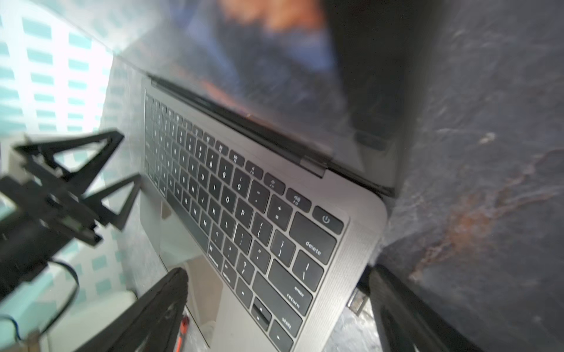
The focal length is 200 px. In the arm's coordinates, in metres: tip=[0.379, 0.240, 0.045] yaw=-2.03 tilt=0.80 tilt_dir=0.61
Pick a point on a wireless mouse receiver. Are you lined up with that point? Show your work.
Wireless mouse receiver: at (357, 300)
Spot straight below the gripper: (312, 257)
Offset right in the image ≈ 0.026 m
Offset up in the image ≈ -0.014 m
Image right, in the arm's axes = (cos(yaw), sin(yaw)) = (cos(-2.03), sin(-2.03)) = (-0.443, -0.896)
Image up, in the arm's axes = (-sin(yaw), cos(yaw)) = (0.896, -0.443)
Move = offset right × image right + offset up × image up = 0.026 × (-0.443, -0.896) + (-0.014) × (0.896, -0.443) = (-0.024, -0.017) m
Goal = tip + move = (0.379, 0.240) + (-0.024, -0.017) = (0.355, 0.223) m
Distance to move = √((-0.024)² + (-0.017)²) = 0.029 m
Lined up (within 0.02 m)? 0.029 ≥ 0.02, so no
